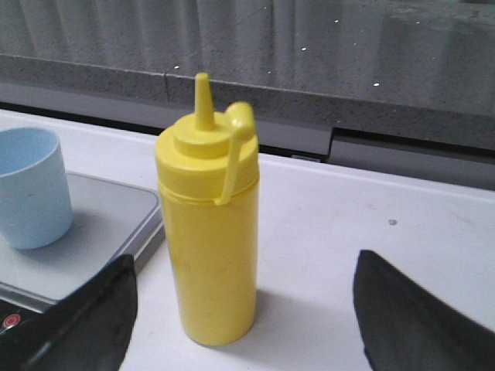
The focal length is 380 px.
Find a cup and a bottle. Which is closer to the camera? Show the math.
Cup: pixel (36, 216), depth ≈ 30.4 cm
Bottle: pixel (206, 152), depth ≈ 20.7 cm
Comparison: 20.7 < 30.4
Closer to the camera: bottle
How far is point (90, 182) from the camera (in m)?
0.41
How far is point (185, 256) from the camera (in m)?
0.24
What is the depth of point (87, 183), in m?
0.41
